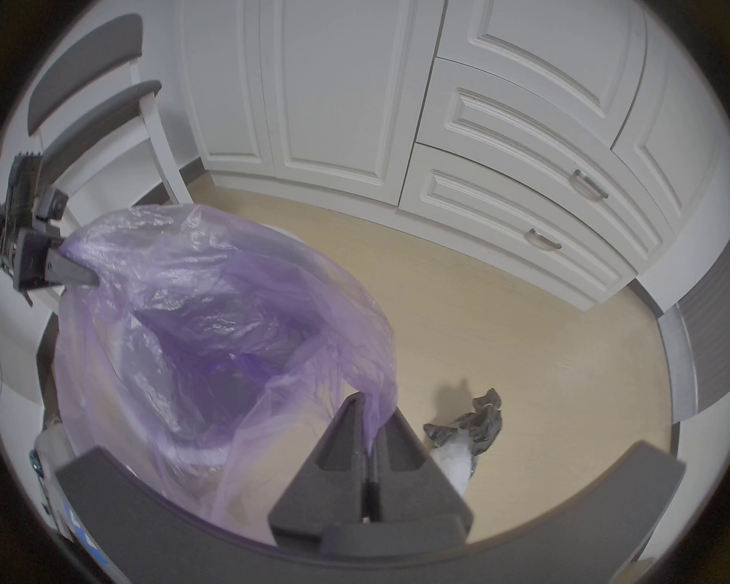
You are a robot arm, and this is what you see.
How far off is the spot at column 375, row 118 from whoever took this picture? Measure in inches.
13.4 inches.

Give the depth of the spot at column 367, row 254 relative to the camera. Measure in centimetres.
51.6 centimetres.

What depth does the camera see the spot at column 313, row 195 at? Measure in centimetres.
57.8 centimetres.

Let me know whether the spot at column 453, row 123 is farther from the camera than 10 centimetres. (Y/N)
Y.

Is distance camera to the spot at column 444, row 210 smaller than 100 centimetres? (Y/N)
Y.

